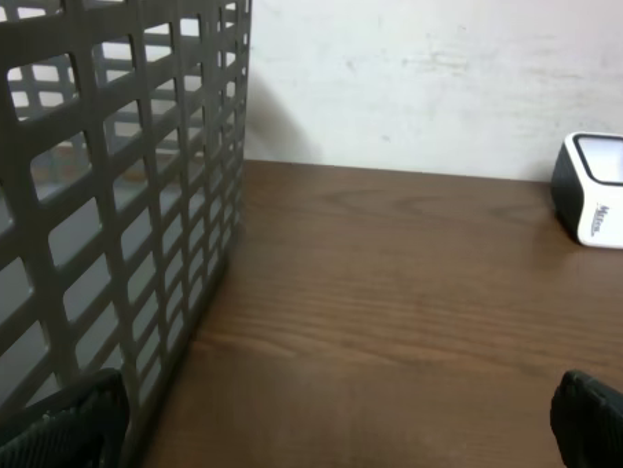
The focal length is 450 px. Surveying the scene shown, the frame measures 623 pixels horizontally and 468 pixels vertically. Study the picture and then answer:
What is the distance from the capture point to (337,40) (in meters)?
0.51

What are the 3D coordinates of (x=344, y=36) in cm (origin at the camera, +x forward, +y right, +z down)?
(50.8, 3.8, -22.5)

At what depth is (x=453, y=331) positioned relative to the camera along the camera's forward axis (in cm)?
34.4

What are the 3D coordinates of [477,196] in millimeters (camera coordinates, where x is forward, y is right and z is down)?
(544, 207, -47)

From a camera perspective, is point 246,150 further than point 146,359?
Yes

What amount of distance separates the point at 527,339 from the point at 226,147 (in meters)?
0.27

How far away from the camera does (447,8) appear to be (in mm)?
482

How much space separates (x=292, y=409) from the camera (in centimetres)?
28.4

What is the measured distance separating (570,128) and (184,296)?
506 millimetres

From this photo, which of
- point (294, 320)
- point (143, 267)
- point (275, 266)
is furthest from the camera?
point (275, 266)

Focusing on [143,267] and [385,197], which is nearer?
[143,267]

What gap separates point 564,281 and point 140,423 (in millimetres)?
367

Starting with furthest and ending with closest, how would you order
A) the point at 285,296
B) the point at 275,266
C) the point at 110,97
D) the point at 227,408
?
the point at 275,266 → the point at 285,296 → the point at 227,408 → the point at 110,97

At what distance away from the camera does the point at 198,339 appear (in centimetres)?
33.7

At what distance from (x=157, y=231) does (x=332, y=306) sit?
188 millimetres

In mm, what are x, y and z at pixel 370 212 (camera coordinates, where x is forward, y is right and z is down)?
(503, 67, -24)

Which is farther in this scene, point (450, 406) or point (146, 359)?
point (450, 406)

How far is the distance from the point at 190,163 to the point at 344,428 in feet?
0.60

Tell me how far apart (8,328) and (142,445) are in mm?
167

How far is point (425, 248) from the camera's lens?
44.4 centimetres

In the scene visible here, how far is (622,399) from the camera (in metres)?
0.07

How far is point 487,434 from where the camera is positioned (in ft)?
0.88

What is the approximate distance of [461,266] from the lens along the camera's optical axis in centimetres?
41.9
